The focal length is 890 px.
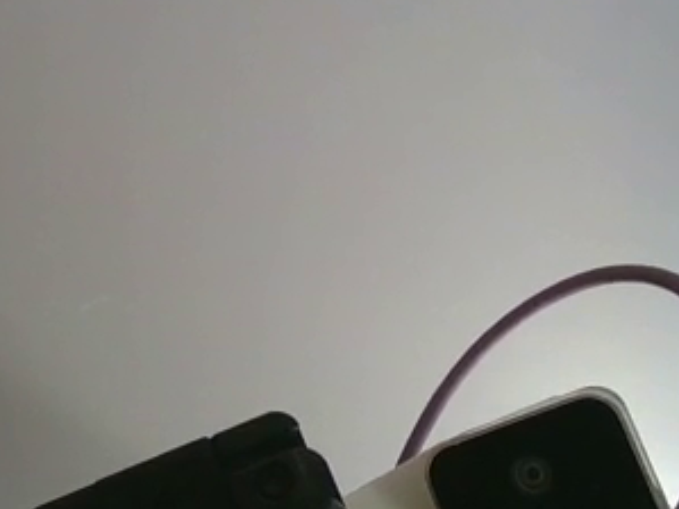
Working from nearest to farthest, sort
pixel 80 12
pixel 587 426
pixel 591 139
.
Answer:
pixel 587 426 → pixel 80 12 → pixel 591 139

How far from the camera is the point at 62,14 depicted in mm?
718

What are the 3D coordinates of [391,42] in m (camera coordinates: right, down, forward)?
(0.043, -0.177, 0.755)

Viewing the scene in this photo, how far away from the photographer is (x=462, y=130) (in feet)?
2.50

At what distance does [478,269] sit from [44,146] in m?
0.38

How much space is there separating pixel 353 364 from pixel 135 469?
56.5cm

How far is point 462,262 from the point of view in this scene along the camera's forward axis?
2.504ft

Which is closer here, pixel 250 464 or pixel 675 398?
pixel 250 464

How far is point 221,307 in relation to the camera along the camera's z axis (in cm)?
73.8

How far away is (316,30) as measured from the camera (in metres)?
0.75

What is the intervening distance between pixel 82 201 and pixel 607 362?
466mm

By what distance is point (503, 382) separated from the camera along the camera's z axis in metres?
0.76

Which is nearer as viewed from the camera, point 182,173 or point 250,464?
point 250,464

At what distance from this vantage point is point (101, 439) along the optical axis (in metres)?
0.72

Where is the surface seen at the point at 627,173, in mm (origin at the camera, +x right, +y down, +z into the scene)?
(247, -69, 780)

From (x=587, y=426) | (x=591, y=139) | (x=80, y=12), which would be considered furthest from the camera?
(x=591, y=139)

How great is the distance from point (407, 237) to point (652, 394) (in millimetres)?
256

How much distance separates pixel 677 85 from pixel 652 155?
6.4 centimetres

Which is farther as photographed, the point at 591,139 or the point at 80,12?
the point at 591,139

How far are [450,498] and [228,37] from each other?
23.92 inches

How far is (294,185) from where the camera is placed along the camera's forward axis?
745mm

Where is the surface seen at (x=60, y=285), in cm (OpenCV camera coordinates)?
(-23.0, 2.5, 71.9)

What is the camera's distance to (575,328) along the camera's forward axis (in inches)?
30.40
